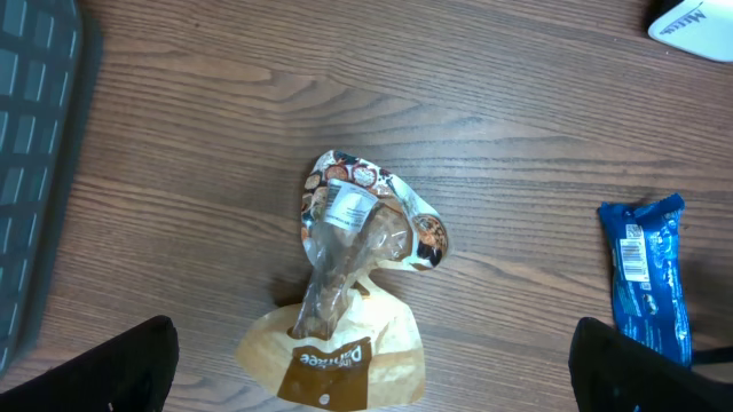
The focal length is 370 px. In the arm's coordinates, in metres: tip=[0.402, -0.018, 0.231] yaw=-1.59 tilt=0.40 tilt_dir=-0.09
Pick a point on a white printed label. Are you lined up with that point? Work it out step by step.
White printed label: at (349, 204)
Spot straight below the gripper: (358, 237)
Gap right in the image ≈ -0.007 m
Gap up in the image ≈ 0.025 m
Image right, in the arm's axes = (cos(yaw), sin(yaw)) = (cos(-1.59), sin(-1.59)) = (-0.019, -1.000)
Image up, in the arm's axes = (-sin(yaw), cos(yaw)) = (1.000, -0.019)
Move = gap right × image right + gap up × image up = -0.007 × (-0.019, -1.000) + 0.025 × (1.000, -0.019) = (0.025, 0.007) m
New position = tip + move = (0.402, -0.018) + (0.025, 0.007) = (0.427, -0.011) m
Distance to move = √(0.025² + 0.007²) = 0.026 m
Lined up (within 0.02 m)? 0.026 ≥ 0.02, so no
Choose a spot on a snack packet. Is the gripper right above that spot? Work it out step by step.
Snack packet: at (329, 350)
Spot straight below the gripper: (358, 237)
Gap right in the image ≈ -0.022 m
Gap up in the image ≈ -0.089 m
Image right, in the arm's axes = (cos(yaw), sin(yaw)) = (cos(-1.59), sin(-1.59)) = (-0.019, -1.000)
Image up, in the arm's axes = (-sin(yaw), cos(yaw)) = (1.000, -0.019)
Move = gap right × image right + gap up × image up = -0.022 × (-0.019, -1.000) + (-0.089) × (1.000, -0.019) = (-0.089, 0.024) m
New position = tip + move = (0.402, -0.018) + (-0.089, 0.024) = (0.313, 0.006) m
Distance to move = √((-0.089)² + 0.024²) = 0.092 m
Lined up (within 0.02 m)? 0.092 ≥ 0.02, so no
